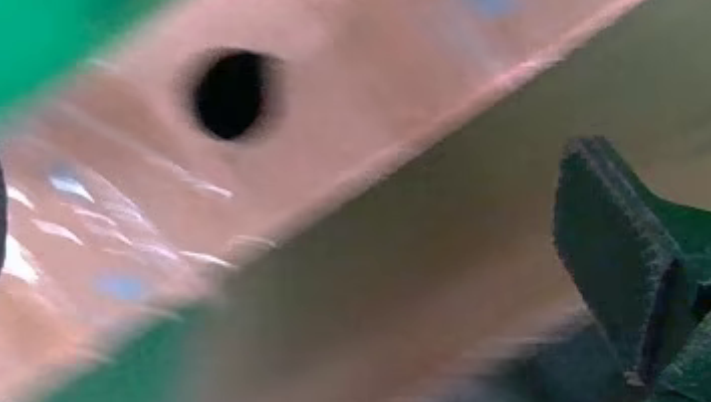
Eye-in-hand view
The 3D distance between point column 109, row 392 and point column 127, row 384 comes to 12 mm.
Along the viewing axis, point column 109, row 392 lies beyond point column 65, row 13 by 96 mm.
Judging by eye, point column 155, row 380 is 493 mm from the camera.
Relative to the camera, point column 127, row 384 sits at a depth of 495 mm.
